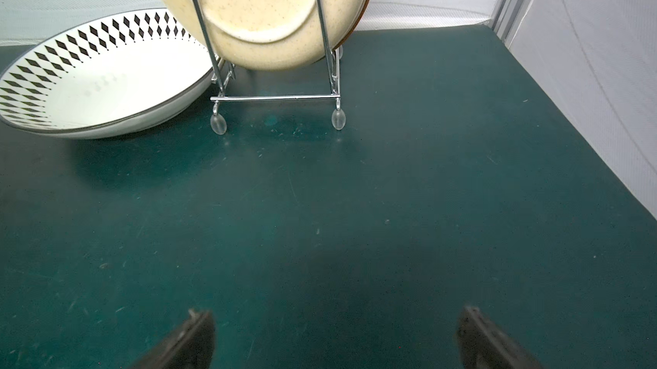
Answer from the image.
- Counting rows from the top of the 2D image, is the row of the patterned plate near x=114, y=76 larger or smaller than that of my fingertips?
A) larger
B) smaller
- B
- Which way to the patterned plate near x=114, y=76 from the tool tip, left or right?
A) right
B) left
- B
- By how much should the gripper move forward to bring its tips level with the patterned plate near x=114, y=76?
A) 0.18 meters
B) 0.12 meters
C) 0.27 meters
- C
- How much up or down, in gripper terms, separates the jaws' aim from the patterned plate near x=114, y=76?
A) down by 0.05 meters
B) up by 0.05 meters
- B
